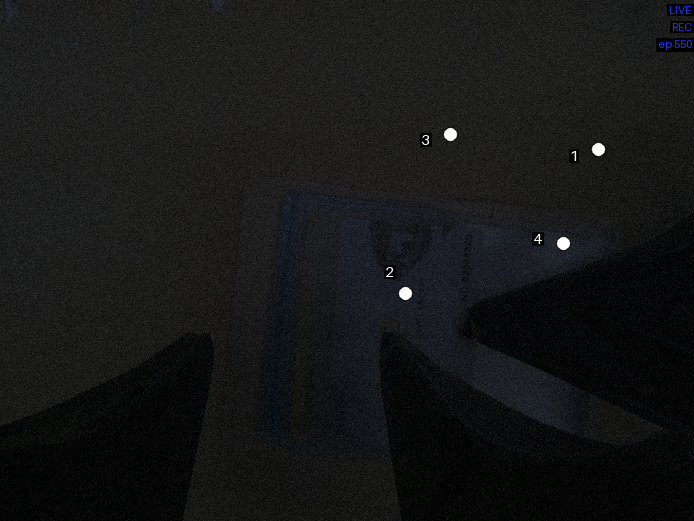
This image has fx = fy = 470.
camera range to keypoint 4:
21.2 cm
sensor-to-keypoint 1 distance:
21.6 cm
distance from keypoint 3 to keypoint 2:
6.9 cm
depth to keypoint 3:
19.7 cm
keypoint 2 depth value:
19.1 cm
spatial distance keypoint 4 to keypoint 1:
4.6 cm
